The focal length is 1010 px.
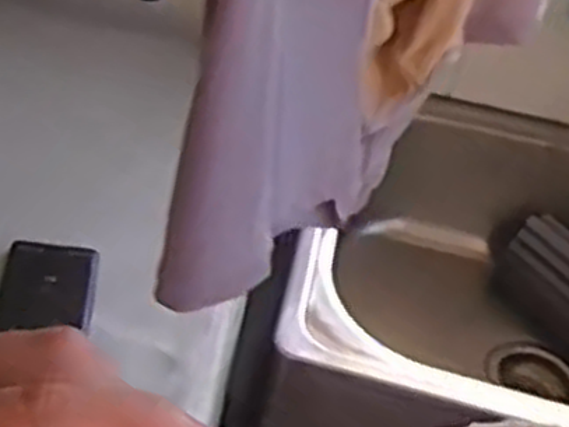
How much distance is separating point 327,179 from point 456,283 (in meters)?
0.78

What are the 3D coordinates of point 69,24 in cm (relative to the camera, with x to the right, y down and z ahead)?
(-25.3, -22.3, 116.9)

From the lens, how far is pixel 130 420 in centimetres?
21.8

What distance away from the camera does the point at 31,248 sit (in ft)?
2.67

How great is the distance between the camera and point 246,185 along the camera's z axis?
393 mm

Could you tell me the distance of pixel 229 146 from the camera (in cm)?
37.7

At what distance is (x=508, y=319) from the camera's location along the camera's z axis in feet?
4.16

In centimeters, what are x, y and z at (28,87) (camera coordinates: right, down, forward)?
(-29.8, -14.7, 115.5)

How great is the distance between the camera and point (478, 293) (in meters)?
1.26

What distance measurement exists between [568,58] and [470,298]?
31.6 centimetres

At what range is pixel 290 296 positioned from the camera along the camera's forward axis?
3.018 feet

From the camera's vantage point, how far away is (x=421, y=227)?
1227 millimetres

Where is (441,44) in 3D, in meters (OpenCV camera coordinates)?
(0.078, -0.086, 0.527)

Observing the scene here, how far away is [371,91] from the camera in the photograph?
1.767 ft
